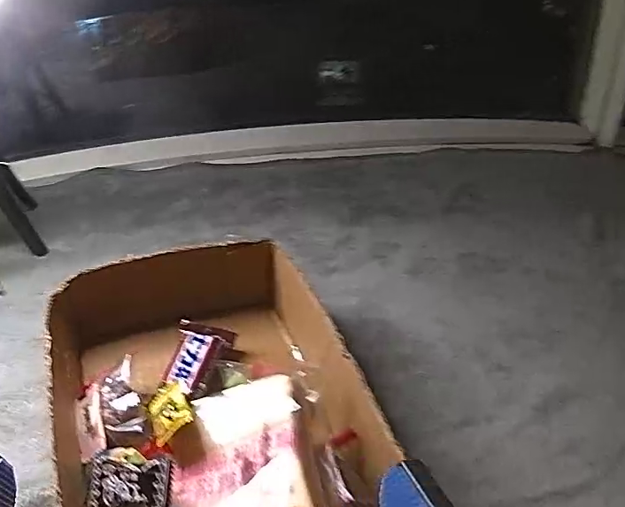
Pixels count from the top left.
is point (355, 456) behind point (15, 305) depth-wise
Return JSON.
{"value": false}

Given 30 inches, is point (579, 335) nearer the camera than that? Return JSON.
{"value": true}

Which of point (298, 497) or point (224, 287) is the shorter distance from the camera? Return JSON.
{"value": "point (298, 497)"}

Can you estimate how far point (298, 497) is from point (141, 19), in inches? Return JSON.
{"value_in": 19.9}

